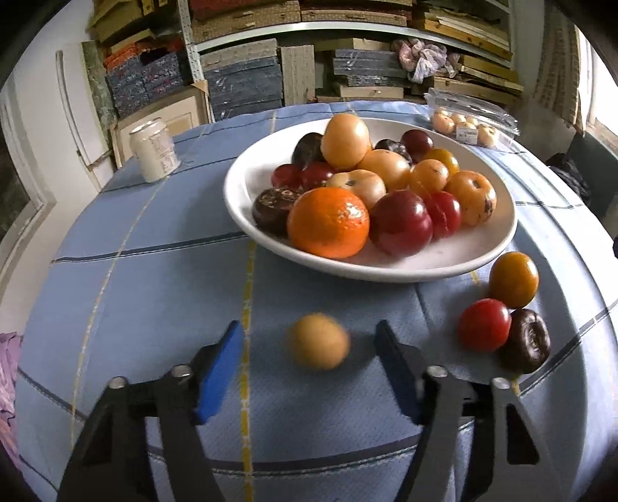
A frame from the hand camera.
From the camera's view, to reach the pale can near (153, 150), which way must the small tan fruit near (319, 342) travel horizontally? Left.
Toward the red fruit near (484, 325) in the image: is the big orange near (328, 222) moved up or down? Down.
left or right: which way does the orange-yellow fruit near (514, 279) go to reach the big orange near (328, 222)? Left.
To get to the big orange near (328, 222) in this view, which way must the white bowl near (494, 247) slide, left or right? Left.
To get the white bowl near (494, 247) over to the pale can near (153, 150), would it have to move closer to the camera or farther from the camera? Farther.
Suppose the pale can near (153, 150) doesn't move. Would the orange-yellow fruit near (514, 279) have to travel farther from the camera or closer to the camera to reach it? Farther.
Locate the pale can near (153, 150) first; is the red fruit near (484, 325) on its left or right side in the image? Right.
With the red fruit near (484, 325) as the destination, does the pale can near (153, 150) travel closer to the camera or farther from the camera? Closer.
